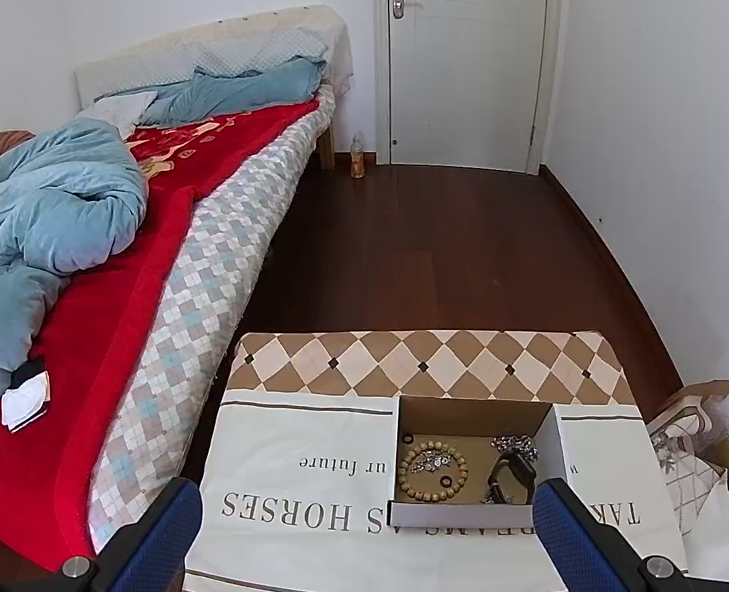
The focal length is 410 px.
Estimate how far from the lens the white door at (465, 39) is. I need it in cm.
From the lens, the white door at (465, 39) is about 173.2 cm away.

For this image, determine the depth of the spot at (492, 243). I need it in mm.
The depth of the spot at (492, 243) is 1596 mm.

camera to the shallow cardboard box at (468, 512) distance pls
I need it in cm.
The shallow cardboard box at (468, 512) has a depth from the camera of 32.7 cm.

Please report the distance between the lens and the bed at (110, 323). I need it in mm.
Looking through the camera, the bed at (110, 323) is about 544 mm away.

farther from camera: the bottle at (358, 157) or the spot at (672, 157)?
Of the bottle at (358, 157) and the spot at (672, 157), the camera is farther from the bottle at (358, 157).

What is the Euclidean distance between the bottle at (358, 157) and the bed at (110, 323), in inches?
As the crow flies, the bottle at (358, 157) to the bed at (110, 323) is 68.3 in.

